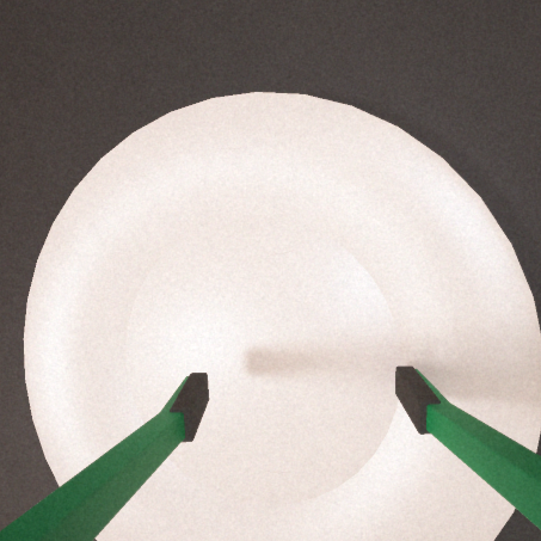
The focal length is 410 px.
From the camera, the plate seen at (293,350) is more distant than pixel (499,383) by 1.3 inches.
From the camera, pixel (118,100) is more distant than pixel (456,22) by 1.8 inches.
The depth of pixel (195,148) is 7.3 inches.
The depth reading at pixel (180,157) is 7.4 inches.
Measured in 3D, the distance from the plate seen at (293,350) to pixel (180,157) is 3.9 inches.
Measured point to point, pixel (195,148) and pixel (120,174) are 1.5 inches apart.
